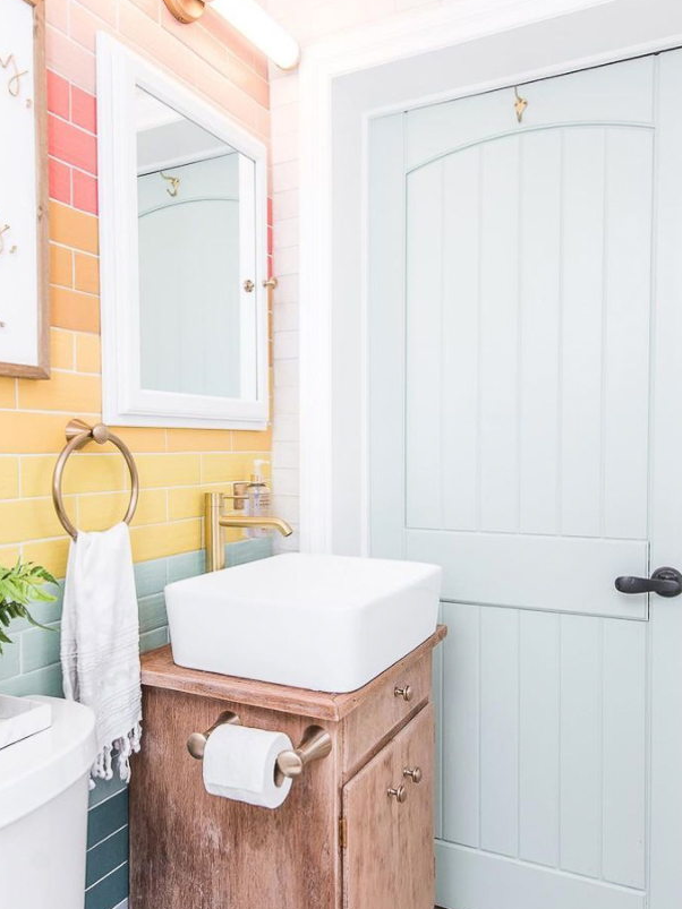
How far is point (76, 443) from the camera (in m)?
1.27
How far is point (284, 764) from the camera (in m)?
1.15
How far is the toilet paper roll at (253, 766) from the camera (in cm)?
111.7
